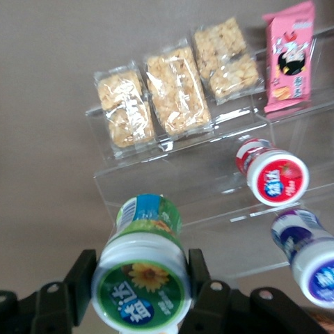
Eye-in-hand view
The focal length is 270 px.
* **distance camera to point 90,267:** 14 cm
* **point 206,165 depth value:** 43 cm
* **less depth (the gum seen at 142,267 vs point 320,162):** the gum seen at 142,267
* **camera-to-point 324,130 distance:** 42 cm
